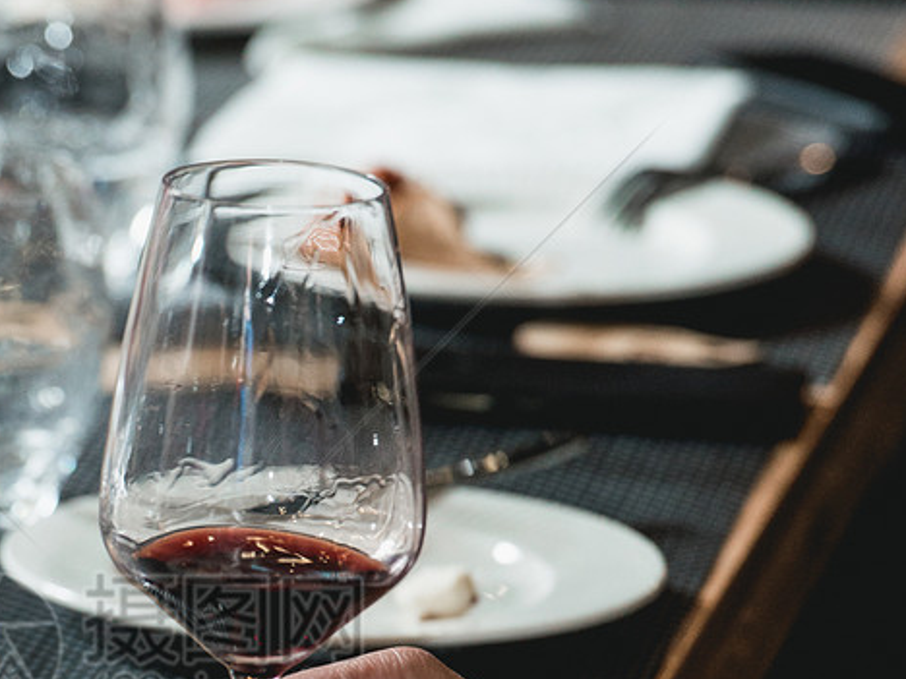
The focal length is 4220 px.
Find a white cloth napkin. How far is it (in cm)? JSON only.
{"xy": [479, 122], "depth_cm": 162.0}
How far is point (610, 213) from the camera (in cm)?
151.9
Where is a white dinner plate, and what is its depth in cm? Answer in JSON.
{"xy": [461, 531], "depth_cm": 121.5}
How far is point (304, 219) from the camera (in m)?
1.001
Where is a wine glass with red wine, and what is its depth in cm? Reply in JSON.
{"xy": [266, 484], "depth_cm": 100.0}
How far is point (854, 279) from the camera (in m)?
1.490
